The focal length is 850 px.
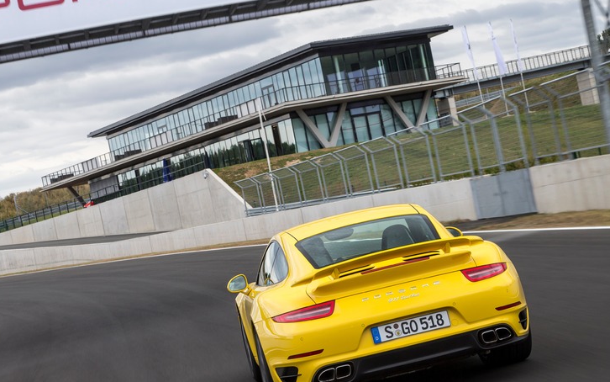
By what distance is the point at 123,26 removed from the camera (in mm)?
17556

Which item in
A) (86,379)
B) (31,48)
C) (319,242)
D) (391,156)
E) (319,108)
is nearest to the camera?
(319,242)

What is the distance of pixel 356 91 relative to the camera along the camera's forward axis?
5857cm

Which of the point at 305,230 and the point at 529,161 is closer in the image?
the point at 305,230

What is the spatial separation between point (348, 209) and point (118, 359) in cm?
1805

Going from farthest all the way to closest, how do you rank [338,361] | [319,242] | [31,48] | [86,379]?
[31,48] → [86,379] → [319,242] → [338,361]

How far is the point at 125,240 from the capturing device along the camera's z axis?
44.4m

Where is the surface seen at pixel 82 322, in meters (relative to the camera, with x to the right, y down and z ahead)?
(-3.89, 2.30, 15.08)

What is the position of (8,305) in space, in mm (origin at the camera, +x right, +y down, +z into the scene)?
(-7797, 2995, 22683)

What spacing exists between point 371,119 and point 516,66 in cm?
1951

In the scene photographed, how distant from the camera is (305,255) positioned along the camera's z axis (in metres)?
5.99

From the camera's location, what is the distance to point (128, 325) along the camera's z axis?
13.5 meters

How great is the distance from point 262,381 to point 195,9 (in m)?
12.0

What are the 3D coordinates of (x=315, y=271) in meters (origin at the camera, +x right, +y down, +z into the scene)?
(0.07, 0.52, 5.56)

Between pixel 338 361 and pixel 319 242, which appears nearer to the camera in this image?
pixel 338 361

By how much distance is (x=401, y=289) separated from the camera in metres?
5.33

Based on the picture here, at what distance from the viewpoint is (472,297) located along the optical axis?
5.31 m

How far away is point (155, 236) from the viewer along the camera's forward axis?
42.0m

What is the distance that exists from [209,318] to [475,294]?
7.42 metres

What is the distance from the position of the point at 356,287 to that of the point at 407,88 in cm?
5537

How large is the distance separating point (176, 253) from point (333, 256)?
92.9 ft

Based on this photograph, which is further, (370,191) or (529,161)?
(370,191)

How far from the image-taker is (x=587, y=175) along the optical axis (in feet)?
55.7
